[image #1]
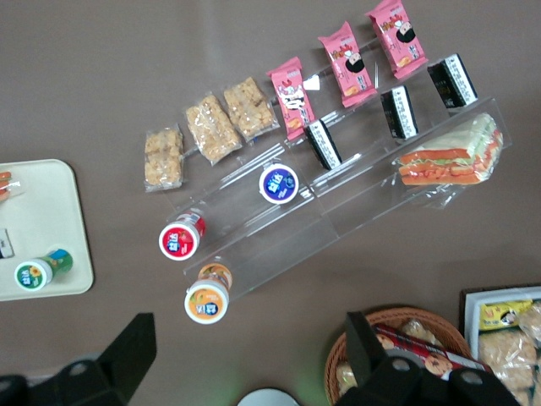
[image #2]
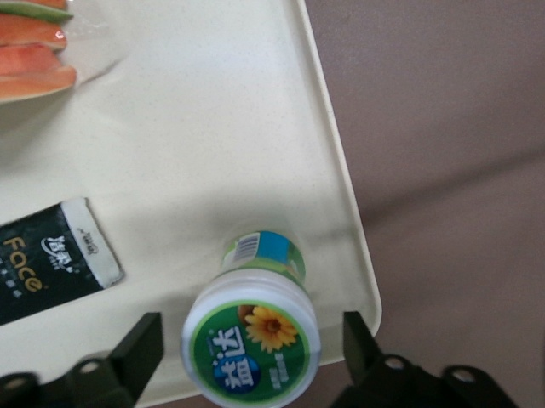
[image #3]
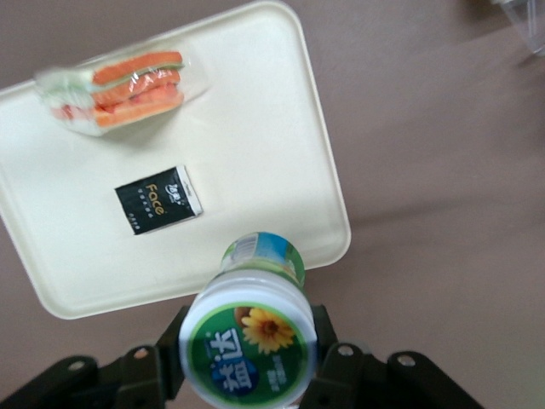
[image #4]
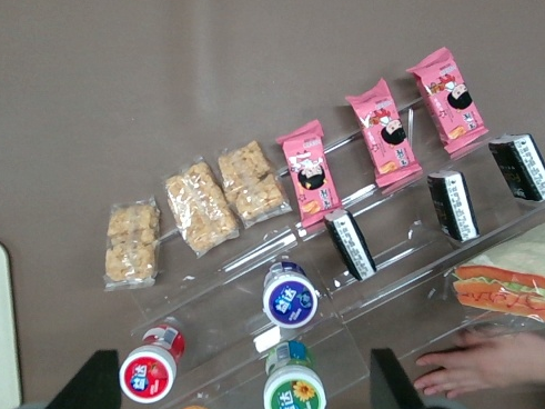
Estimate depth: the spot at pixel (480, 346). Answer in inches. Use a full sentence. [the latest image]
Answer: The spot at pixel (480, 346) lies at roughly 21.5 in from the camera.
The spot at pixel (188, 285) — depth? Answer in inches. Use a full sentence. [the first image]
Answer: The distance between the lens and the spot at pixel (188, 285) is 25.7 in.
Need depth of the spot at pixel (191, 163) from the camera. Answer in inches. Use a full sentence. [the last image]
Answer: The picture puts the spot at pixel (191, 163) at a depth of 23.2 in.
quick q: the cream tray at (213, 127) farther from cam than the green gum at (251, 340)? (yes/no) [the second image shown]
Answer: Yes.
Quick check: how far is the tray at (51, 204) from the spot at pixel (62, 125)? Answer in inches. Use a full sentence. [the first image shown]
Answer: As the crow flies, the tray at (51, 204) to the spot at pixel (62, 125) is 6.0 in.
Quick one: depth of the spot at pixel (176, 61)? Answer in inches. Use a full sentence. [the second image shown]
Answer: The spot at pixel (176, 61) lies at roughly 7.1 in from the camera.
